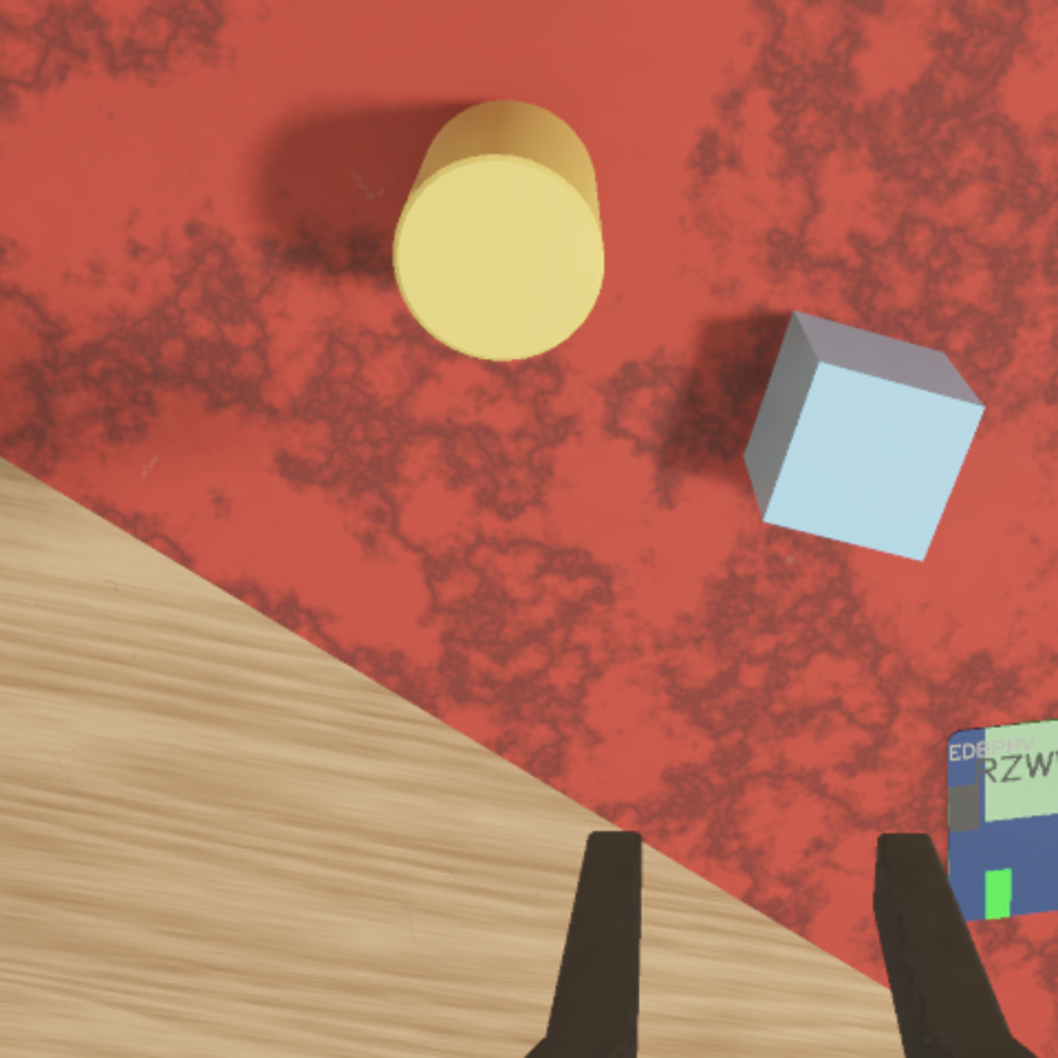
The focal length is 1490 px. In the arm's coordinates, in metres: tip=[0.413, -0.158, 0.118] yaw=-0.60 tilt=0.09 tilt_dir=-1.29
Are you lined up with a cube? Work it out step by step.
Cube: pixel (860, 437)
Going straight down, the gripper lands at: (660, 368)
Error right in the picture ~ 0.033 m
Error up in the picture ~ -0.003 m
Picture right, in the arm's axes = (cos(yaw), sin(yaw)) = (cos(-0.60), sin(-0.60)) = (0.825, -0.565)
Picture up, in the arm's axes = (-sin(yaw), cos(yaw)) = (0.565, 0.825)
Move = error right * picture right + error up * picture up = 0.033 * (0.825, -0.565) + (-0.003) * (0.565, 0.825) = (0.026, -0.021) m
New position = tip + move = (0.413, -0.158) + (0.026, -0.021) = (0.439, -0.179) m
Length of the move = sqrt(0.026**2 + (-0.021)**2) = 0.033 m
Lined up (within 0.02 m)? 0.033 >= 0.02, so no
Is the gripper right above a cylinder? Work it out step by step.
Cylinder: pixel (501, 232)
Going straight down, the gripper lands at: (660, 368)
Error right in the picture ~ -0.028 m
Error up in the picture ~ 0.039 m
Picture right, in the arm's axes = (cos(yaw), sin(yaw)) = (cos(-0.60), sin(-0.60)) = (0.825, -0.565)
Picture up, in the arm's axes = (-sin(yaw), cos(yaw)) = (0.565, 0.825)
Move = error right * picture right + error up * picture up = -0.028 * (0.825, -0.565) + 0.039 * (0.565, 0.825) = (-0.001, 0.048) m
New position = tip + move = (0.413, -0.158) + (-0.001, 0.048) = (0.412, -0.110) m
Length of the move = sqrt((-0.001)**2 + 0.048**2) = 0.048 m
Lined up (within 0.02 m)? 0.048 >= 0.02, so no
